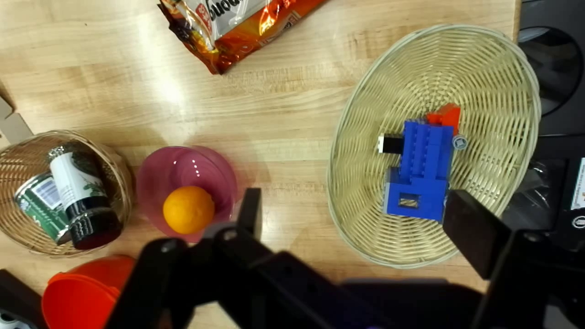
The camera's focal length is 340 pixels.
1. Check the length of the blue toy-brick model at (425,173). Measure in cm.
8.6 centimetres.
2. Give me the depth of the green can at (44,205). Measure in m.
0.393 metres.
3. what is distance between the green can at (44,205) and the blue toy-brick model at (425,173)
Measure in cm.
42.1 centimetres.
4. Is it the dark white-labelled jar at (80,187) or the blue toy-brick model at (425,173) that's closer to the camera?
The blue toy-brick model.
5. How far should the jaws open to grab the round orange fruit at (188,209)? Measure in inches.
2.2 inches.
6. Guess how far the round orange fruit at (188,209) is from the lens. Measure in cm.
36.2 centimetres.
